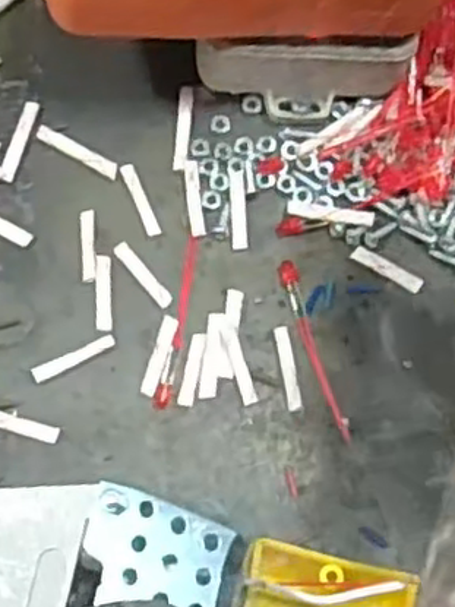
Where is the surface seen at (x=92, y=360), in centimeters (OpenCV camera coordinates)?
(-4.6, 2.0, 30.9)

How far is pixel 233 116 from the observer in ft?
1.11

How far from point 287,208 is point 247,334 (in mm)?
49

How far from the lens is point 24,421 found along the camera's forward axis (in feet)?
0.98

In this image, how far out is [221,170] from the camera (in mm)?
331

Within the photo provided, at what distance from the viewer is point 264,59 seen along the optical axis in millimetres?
312

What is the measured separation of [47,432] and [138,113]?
122 mm

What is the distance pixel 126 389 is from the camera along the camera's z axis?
30.7 centimetres

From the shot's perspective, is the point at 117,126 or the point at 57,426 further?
the point at 117,126

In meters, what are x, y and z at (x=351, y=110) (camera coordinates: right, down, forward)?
(0.045, -0.070, 0.337)

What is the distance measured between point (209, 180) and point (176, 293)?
0.04 meters

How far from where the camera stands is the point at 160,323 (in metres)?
0.31

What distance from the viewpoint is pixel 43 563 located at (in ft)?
0.88

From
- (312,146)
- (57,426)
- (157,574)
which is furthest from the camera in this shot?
(312,146)

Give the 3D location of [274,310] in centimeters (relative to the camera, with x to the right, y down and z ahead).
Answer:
(1.6, 0.3, 31.9)

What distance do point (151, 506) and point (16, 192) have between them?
126mm

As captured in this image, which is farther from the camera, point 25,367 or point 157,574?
point 25,367

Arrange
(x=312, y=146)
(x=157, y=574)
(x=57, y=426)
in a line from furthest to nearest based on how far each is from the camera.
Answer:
(x=312, y=146) > (x=57, y=426) > (x=157, y=574)

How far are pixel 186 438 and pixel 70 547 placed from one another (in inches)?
2.19

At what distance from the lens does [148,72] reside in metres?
0.34

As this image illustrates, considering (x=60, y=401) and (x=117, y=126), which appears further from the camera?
(x=117, y=126)

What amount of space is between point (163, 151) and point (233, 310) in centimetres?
6.5

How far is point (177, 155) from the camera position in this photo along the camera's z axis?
0.33m
